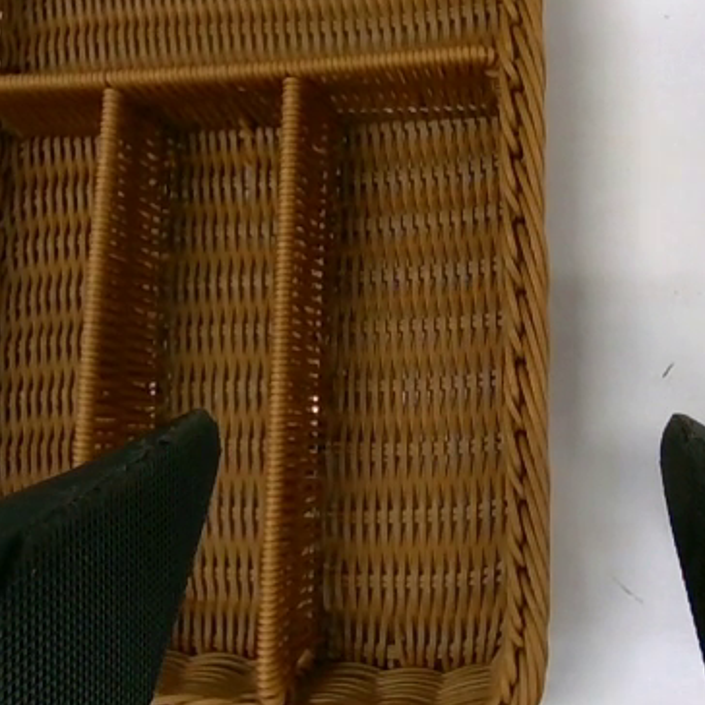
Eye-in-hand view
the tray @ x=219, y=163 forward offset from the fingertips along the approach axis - 22 centimetres
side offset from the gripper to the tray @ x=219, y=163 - left by 12 centimetres
